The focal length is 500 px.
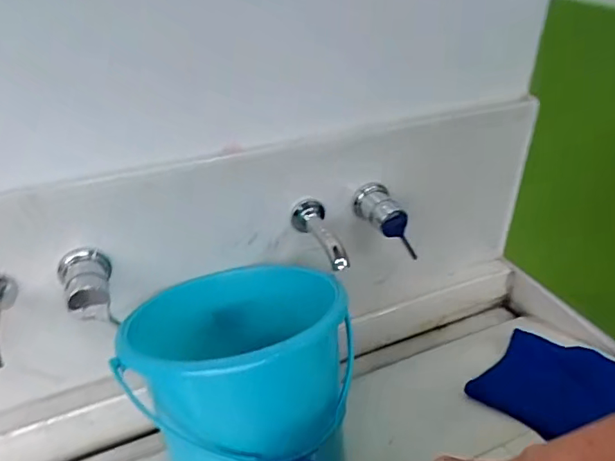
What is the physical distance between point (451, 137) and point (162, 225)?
441 millimetres

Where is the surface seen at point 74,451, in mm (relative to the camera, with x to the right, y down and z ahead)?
(-322, 306, 704)

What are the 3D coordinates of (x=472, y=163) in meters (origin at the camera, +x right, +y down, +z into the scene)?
(0.270, -0.110, 0.814)

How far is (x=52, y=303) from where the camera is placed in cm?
65.5

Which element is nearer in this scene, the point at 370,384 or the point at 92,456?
the point at 92,456

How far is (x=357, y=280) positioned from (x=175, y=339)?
0.309 meters

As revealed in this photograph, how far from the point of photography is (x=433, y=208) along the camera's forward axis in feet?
2.751

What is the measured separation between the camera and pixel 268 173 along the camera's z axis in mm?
676

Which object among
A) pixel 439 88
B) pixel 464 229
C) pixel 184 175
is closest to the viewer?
pixel 184 175

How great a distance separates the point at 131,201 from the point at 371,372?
478 millimetres

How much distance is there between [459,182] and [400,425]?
0.427 m

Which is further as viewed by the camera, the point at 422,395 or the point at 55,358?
the point at 422,395

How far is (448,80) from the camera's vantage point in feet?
2.542

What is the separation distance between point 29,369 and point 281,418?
0.356m

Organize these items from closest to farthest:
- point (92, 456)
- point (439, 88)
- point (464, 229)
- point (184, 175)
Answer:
point (184, 175)
point (92, 456)
point (439, 88)
point (464, 229)

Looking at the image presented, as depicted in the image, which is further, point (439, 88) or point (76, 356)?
point (439, 88)

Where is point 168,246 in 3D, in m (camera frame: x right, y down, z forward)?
(-0.190, 0.022, 0.691)

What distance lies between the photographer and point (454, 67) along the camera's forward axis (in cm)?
73.0

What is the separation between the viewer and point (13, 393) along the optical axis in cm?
65.9

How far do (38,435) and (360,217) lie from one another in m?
0.530

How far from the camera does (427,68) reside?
69.9 cm

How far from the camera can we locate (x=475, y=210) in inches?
34.57

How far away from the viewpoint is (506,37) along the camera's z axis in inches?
28.68
